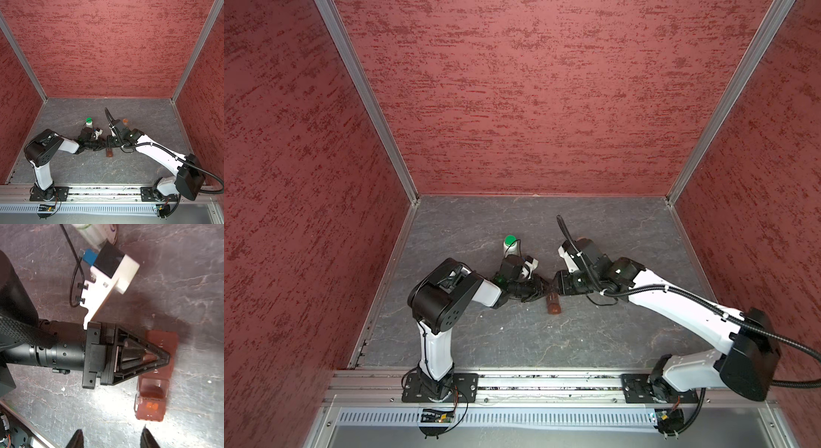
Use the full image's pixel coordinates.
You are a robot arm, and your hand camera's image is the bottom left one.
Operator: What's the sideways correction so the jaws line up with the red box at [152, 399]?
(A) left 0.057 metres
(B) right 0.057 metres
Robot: B
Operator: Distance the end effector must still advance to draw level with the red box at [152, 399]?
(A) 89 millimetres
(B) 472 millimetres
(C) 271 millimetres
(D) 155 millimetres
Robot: A
